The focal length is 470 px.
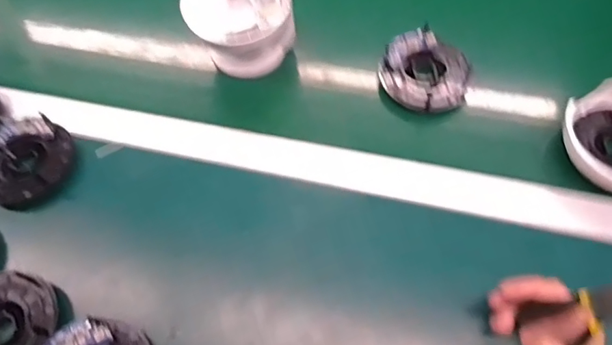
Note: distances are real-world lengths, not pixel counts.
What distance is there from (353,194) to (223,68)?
0.239 meters

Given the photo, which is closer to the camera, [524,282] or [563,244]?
[524,282]

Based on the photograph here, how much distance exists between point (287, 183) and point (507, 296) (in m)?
0.230

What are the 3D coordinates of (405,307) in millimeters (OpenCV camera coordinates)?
(93, 125, 442)

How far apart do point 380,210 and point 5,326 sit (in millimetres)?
370

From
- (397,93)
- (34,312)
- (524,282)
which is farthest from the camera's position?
(397,93)

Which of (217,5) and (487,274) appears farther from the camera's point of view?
(217,5)

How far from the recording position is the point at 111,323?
419 millimetres

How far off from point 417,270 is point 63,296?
0.342 m

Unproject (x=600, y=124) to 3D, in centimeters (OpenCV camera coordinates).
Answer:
(31.3, -5.2, 50.2)

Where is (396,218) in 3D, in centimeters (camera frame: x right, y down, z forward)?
(8.9, 4.4, 46.4)

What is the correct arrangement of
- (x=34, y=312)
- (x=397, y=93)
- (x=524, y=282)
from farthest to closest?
(x=397, y=93) → (x=34, y=312) → (x=524, y=282)

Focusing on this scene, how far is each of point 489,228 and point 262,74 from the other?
316 millimetres

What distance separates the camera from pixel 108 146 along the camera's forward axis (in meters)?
0.528

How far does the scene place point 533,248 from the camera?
44.1cm

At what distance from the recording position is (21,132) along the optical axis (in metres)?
0.523

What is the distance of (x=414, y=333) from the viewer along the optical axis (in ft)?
1.418

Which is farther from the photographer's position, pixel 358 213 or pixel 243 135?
pixel 243 135

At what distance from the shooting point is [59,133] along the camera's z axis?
0.524 metres

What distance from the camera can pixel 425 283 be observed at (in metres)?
0.448

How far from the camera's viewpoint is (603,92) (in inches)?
19.45

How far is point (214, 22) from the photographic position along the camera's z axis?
526 millimetres

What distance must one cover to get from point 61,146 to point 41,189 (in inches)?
2.05
